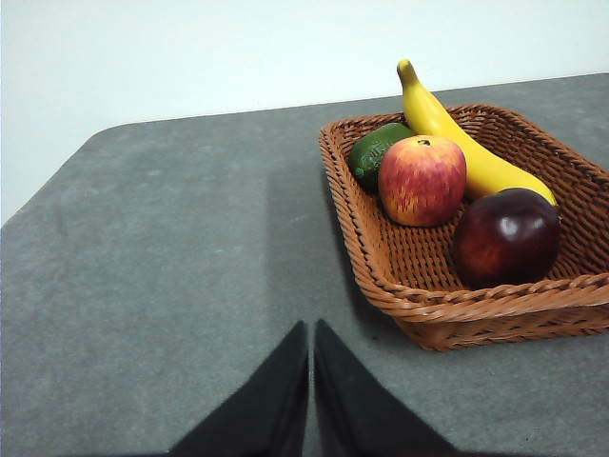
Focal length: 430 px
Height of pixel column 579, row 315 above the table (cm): 2.7
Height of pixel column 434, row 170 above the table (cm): 6.7
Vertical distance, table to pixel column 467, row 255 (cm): 3.9
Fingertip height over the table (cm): 11.9
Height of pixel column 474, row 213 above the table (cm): 6.3
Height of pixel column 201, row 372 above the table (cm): 0.0
